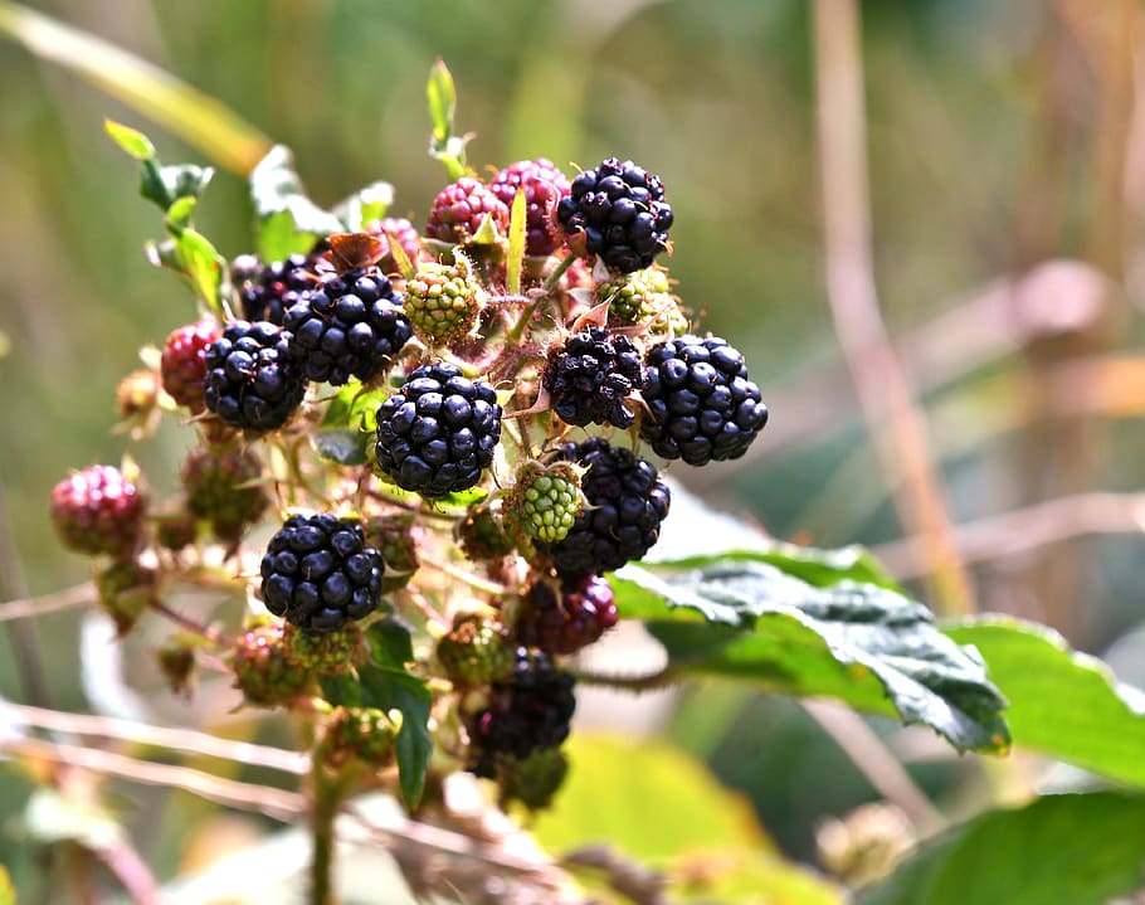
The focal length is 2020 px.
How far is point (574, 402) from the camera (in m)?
0.28
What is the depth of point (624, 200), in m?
0.28
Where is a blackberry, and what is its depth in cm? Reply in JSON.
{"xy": [347, 316], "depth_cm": 27.9}
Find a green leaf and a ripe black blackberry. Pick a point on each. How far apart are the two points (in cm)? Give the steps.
Green leaf: pixel (817, 643), depth: about 32.0 cm
Ripe black blackberry: pixel (609, 511), depth: about 28.2 cm
Difference in the image plane: about 4.0 cm
Depth difference = 32.0 - 28.2 = 3.8 cm
Total distance = sqrt(difference in the image plane^2 + depth difference^2) = sqrt(4.0^2 + 3.8^2) = 5.5 cm
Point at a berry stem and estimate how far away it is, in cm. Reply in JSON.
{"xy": [464, 575], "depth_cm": 30.0}
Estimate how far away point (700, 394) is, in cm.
28.4
